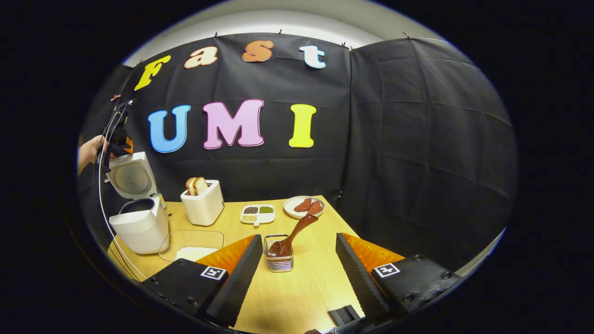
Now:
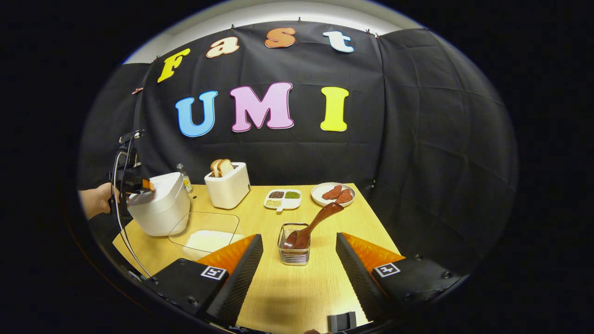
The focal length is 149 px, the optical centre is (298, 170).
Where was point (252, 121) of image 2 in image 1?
[224, 138]
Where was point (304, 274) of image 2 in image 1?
[292, 279]
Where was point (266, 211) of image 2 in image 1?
[243, 226]
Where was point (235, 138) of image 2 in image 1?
[206, 155]
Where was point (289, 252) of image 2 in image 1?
[274, 260]
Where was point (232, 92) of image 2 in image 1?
[205, 107]
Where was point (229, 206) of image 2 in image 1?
[207, 223]
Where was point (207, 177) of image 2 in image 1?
[183, 195]
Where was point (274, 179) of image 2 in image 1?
[245, 195]
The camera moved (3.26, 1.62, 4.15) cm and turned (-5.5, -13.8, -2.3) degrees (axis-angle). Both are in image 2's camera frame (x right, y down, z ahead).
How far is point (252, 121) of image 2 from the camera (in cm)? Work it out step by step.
Same point in image 1: (224, 138)
Lens distortion: too large to triangulate
Estimated depth ≈ 77.1 cm
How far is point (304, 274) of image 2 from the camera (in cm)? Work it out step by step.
Same point in image 1: (292, 279)
Lens distortion: too large to triangulate
Estimated depth ≈ 28.0 cm
